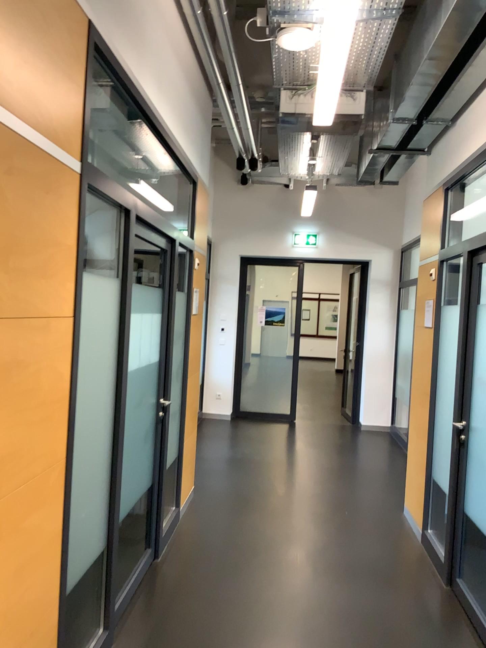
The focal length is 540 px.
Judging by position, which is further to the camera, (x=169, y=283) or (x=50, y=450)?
(x=169, y=283)

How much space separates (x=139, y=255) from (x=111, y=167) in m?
0.89

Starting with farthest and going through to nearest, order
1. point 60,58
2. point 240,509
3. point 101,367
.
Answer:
1. point 240,509
2. point 101,367
3. point 60,58

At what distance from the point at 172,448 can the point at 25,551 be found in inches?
93.8

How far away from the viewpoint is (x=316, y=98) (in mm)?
3090

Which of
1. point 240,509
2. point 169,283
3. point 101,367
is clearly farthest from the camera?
point 240,509

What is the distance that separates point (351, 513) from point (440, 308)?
1.80 m

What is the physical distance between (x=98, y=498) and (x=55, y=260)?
43.5 inches

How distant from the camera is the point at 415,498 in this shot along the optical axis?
411 centimetres

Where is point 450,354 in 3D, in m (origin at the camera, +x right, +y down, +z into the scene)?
(1.42, 0.25, 3.66)

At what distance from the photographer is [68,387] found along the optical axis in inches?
73.7

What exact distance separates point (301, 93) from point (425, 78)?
0.83 metres

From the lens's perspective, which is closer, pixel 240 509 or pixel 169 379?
pixel 169 379

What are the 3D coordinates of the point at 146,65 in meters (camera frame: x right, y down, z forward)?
(-0.47, -1.24, 2.66)

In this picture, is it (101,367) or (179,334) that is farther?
(179,334)

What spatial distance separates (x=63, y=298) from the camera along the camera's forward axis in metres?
1.83

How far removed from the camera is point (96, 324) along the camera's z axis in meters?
2.24

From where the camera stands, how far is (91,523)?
7.36 feet

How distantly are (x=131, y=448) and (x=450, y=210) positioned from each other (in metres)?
2.79

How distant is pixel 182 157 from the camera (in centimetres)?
350

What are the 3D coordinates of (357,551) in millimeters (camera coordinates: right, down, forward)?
(787, 1609, 3697)

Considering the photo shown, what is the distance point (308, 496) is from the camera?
4.69 m

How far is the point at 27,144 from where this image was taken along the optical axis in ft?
4.99
